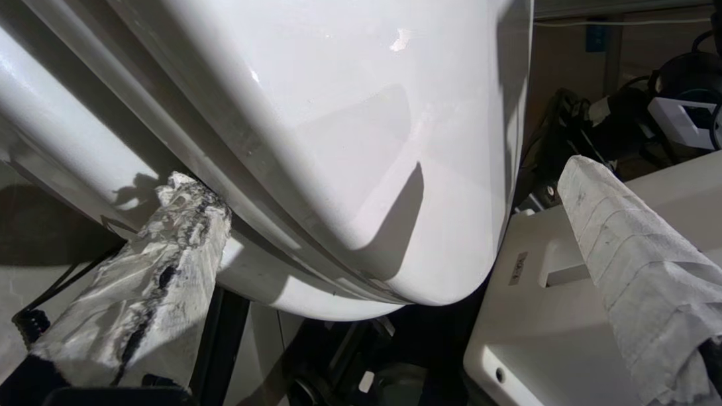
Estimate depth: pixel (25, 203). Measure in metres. 0.427 metres
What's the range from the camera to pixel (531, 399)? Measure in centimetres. 34.6 centimetres
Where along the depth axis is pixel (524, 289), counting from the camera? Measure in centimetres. 36.3 centimetres
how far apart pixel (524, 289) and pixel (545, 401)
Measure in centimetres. 9.1 centimetres
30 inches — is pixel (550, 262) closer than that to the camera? Yes
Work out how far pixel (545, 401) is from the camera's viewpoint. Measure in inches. 13.8 inches
